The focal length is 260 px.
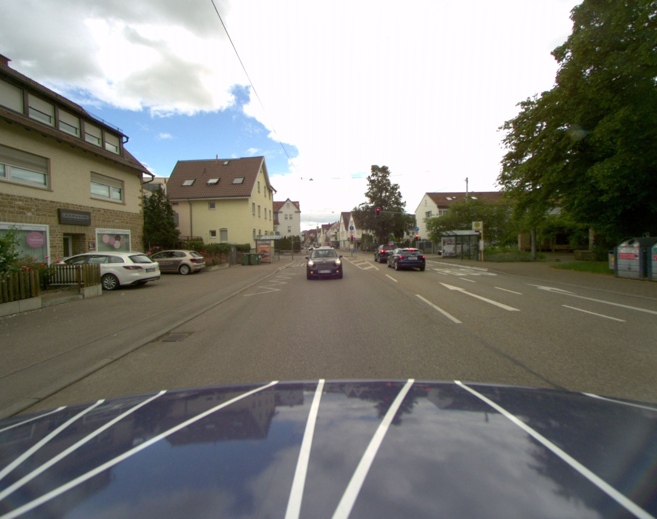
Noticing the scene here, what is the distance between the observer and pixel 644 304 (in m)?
7.80

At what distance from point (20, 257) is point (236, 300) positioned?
5.41 metres

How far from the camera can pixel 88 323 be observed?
617 cm

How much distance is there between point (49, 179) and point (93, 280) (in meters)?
7.53

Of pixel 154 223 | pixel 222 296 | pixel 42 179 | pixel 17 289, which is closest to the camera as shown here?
pixel 17 289

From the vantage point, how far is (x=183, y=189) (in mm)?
28275

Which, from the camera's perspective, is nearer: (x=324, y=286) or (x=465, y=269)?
(x=324, y=286)

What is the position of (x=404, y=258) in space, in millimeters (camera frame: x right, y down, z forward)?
(4539, -118, 15965)

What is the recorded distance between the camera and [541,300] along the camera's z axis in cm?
860

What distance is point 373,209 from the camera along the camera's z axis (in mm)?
53451

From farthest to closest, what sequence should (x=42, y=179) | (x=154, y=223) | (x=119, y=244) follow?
(x=154, y=223)
(x=119, y=244)
(x=42, y=179)

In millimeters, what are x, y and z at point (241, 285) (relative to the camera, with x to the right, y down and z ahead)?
(-4019, 1200, 12134)

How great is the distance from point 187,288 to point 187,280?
2607 mm

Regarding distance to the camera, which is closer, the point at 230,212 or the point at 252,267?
the point at 252,267

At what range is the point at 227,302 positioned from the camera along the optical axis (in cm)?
851

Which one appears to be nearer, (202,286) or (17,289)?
(17,289)

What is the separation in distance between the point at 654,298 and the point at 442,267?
1423cm

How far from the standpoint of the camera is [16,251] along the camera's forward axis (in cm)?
642

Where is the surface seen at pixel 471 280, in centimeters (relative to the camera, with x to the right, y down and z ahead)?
(725, 103, 1372)

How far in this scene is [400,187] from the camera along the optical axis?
2025 inches

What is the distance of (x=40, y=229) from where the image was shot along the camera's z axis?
1133 centimetres

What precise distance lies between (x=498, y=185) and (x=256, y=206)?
911 inches

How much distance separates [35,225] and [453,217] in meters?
30.9
